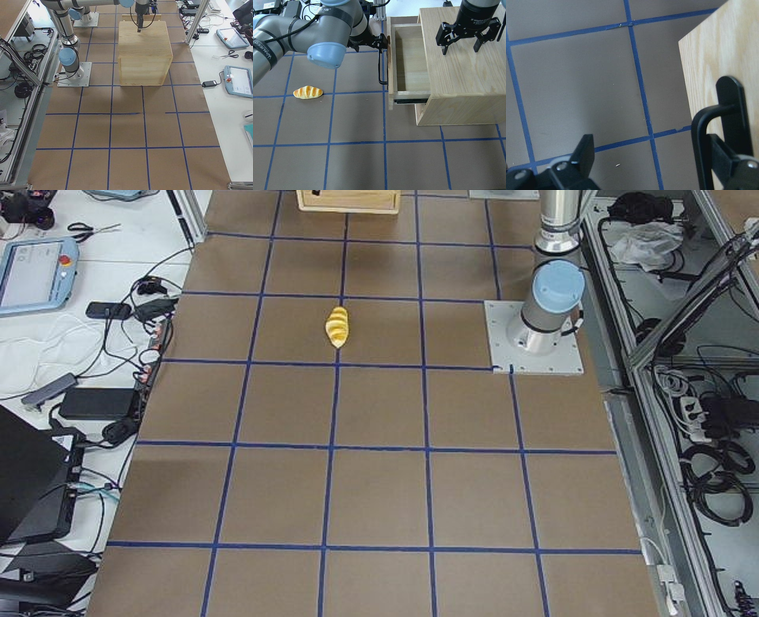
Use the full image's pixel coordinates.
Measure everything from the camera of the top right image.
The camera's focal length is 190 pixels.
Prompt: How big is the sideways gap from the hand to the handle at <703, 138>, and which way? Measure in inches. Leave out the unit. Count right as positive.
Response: 1.6

